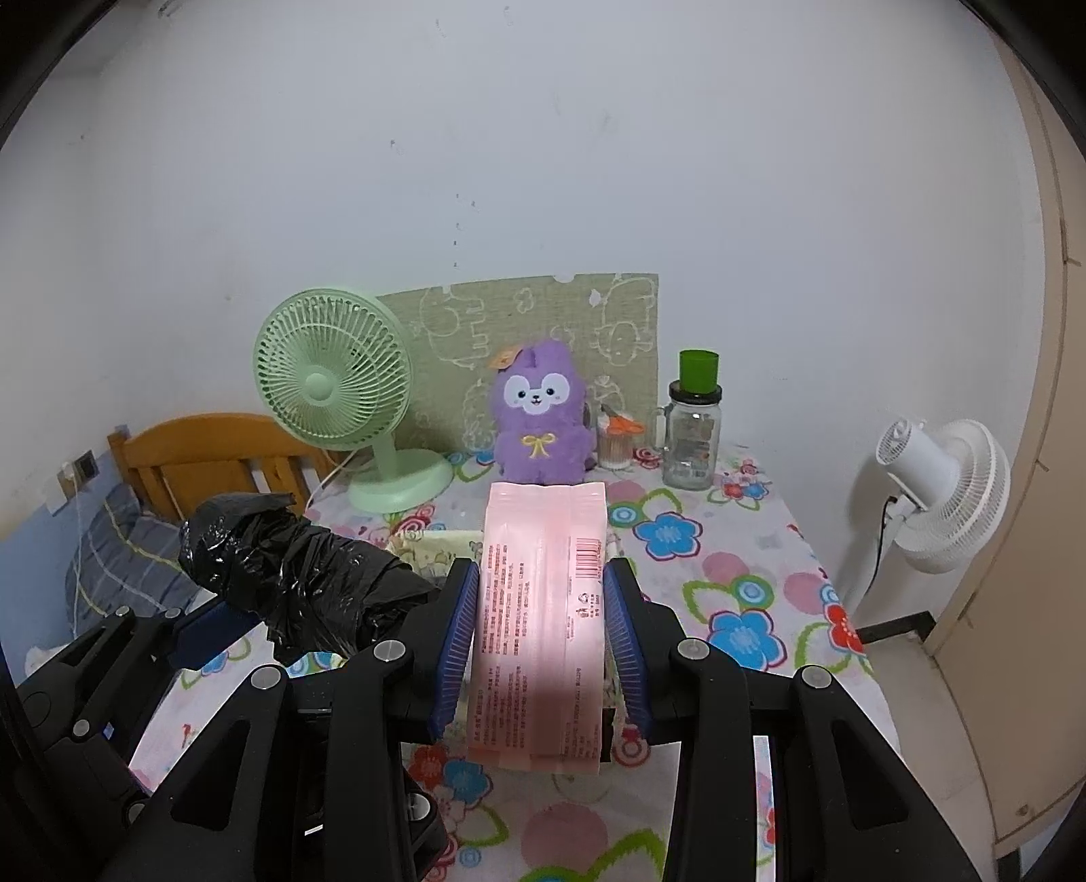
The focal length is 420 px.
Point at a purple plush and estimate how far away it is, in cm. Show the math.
Pixel: (537, 396)
Edges: (494, 416), (582, 410)
Size in the image = sqrt((582 - 494)^2 + (416 - 410)^2) = 88 px
True size ≈ 12.4 cm
Depth = focal length * true size / size in the image = 420 * 12.4 / 88 = 59.2 cm
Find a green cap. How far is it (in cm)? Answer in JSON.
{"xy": [699, 366], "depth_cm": 48.3}
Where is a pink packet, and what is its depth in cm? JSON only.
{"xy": [537, 663], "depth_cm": 10.8}
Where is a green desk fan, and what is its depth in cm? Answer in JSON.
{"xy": [330, 353], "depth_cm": 42.1}
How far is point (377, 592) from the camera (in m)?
0.122
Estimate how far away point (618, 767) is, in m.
0.246
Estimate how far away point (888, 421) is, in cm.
61.0
